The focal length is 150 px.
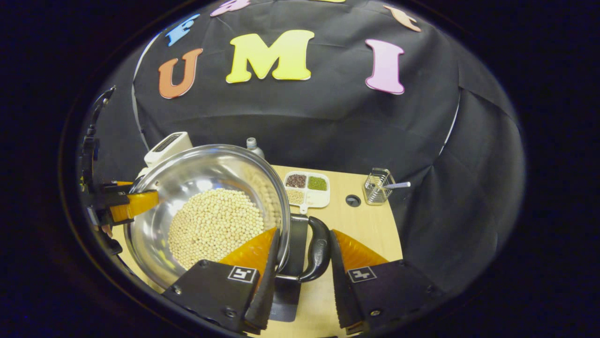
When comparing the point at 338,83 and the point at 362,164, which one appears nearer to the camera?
the point at 338,83

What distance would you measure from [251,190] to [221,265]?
0.162 metres

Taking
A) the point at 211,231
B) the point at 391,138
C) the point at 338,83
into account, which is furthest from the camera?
the point at 391,138

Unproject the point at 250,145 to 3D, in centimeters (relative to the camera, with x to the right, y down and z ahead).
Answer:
(-13.7, -8.1, 38.2)

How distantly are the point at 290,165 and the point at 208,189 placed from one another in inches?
19.93

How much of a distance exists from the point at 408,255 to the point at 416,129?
819 millimetres

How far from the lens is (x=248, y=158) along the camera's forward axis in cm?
21.2

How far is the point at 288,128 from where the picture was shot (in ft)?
1.962

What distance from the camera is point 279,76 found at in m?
0.457

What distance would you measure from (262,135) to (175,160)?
465mm

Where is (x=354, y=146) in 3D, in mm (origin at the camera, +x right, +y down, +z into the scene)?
(230, -129, 613)

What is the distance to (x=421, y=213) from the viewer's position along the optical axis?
2.012ft

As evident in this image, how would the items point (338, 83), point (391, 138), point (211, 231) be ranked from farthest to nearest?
point (391, 138)
point (338, 83)
point (211, 231)

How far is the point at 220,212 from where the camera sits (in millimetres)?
208

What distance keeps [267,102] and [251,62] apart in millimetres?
224

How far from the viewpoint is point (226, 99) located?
0.527 metres

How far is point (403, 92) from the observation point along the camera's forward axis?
1.303 feet

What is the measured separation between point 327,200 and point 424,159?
0.591 meters

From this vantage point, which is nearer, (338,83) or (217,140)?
(338,83)

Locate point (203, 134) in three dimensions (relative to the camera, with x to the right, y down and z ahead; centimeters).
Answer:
(-49.1, -21.8, 62.2)

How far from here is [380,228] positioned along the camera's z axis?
1.219ft

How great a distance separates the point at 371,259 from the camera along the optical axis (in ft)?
0.254

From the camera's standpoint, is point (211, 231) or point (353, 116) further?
point (353, 116)
